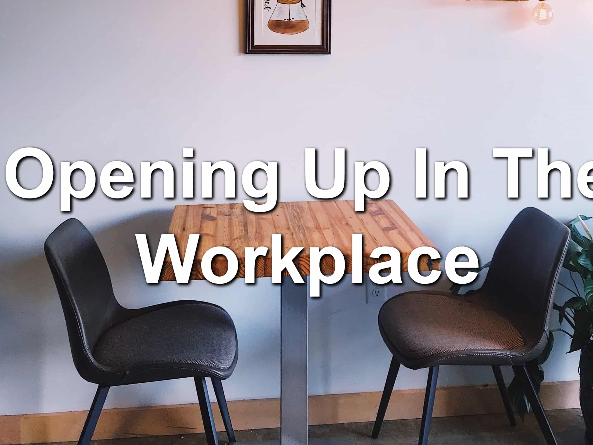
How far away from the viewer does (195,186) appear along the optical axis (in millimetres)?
2116

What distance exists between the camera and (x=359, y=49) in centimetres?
207

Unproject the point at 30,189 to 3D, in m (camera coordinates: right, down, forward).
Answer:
(-0.89, -0.11, 2.07)

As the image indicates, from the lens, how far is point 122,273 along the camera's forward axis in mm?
2160

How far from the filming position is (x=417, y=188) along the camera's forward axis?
220 cm

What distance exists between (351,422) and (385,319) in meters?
0.61

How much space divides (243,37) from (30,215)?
937 mm

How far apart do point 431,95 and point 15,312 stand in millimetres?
1643

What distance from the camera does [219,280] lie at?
155 cm

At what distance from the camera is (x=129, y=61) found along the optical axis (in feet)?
6.59

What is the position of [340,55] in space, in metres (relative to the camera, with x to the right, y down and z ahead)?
(0.15, -0.57, 2.07)

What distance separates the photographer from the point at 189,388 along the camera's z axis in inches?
89.0

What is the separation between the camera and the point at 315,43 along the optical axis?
204 cm

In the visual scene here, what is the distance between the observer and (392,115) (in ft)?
7.00

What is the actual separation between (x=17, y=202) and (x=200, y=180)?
2.02 feet

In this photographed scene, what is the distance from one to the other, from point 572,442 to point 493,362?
74cm

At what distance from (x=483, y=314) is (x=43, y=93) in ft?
5.22

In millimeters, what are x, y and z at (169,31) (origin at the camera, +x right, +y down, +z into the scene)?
(-416, -627, 2003)
